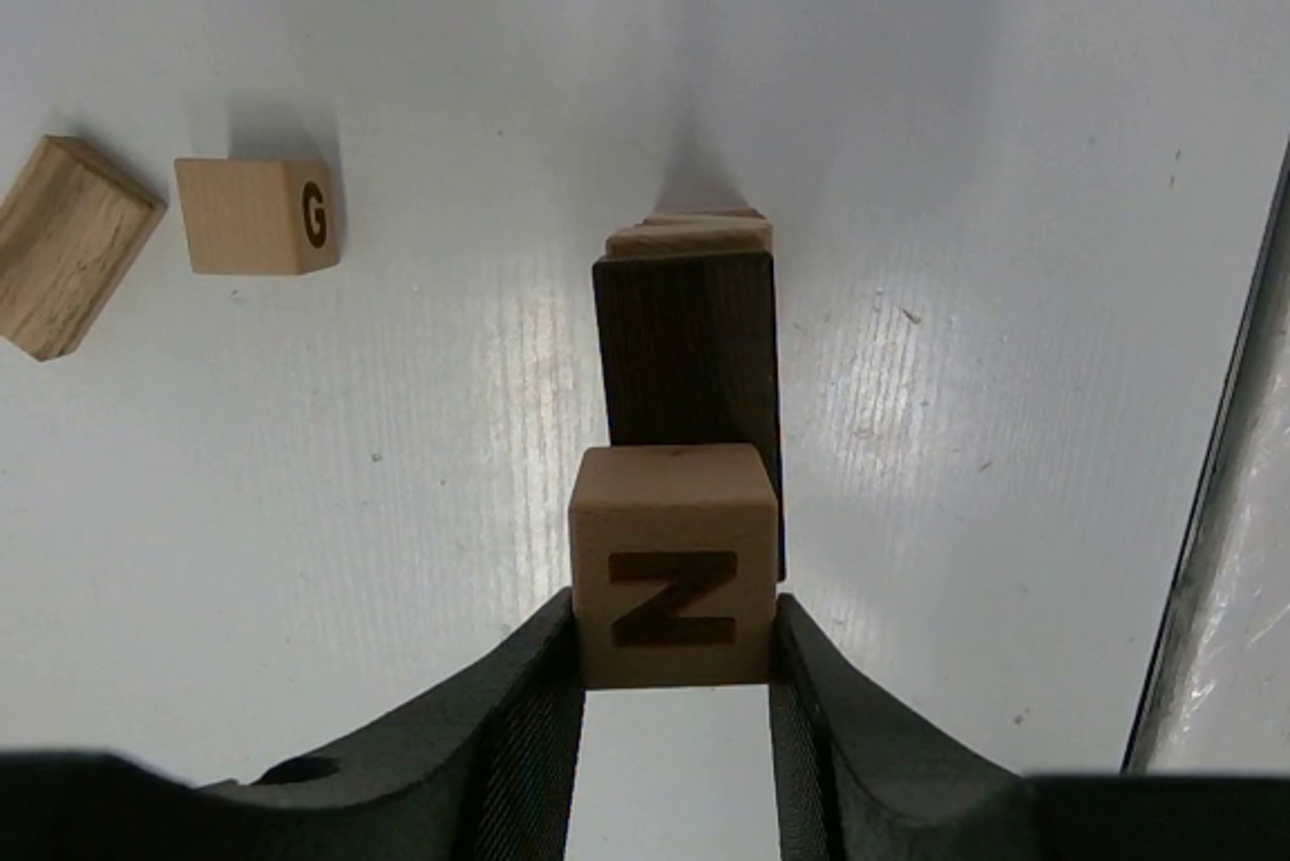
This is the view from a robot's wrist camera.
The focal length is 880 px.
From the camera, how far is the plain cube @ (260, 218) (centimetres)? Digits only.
23.3

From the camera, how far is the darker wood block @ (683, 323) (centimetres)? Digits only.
14.5

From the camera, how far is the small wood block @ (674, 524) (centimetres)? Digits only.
12.4

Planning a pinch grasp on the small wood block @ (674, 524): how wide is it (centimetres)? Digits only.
2.9

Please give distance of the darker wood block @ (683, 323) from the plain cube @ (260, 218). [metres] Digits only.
0.154

